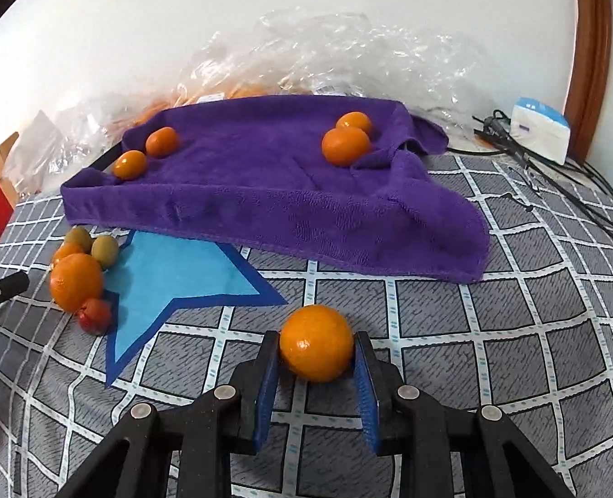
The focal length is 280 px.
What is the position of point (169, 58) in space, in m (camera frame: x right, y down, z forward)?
(-0.258, -0.363, 0.391)

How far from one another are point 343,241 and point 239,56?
377mm

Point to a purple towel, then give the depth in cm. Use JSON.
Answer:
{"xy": [274, 195], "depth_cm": 14.7}

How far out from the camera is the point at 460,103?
0.311 meters

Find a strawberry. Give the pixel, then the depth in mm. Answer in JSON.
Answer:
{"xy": [94, 317], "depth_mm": 126}

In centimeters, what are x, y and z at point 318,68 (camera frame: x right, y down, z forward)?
(1.4, -25.0, 32.9)

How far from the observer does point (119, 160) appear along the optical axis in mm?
241

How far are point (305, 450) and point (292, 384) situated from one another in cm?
3.0

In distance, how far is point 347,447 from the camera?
0.288 ft

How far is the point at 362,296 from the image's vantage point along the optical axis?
0.461ft

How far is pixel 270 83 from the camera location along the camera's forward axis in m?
0.360

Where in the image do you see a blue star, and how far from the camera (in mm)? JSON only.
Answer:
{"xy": [174, 277], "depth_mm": 160}

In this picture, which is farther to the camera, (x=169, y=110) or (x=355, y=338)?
(x=169, y=110)

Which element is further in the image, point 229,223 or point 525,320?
point 229,223

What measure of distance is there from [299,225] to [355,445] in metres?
0.111

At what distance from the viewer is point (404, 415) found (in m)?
0.066

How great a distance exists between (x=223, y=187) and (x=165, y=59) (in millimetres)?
462

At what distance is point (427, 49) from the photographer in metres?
0.280

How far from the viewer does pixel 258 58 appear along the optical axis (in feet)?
1.150

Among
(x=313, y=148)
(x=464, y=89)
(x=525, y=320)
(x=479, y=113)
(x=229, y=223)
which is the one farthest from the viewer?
(x=479, y=113)
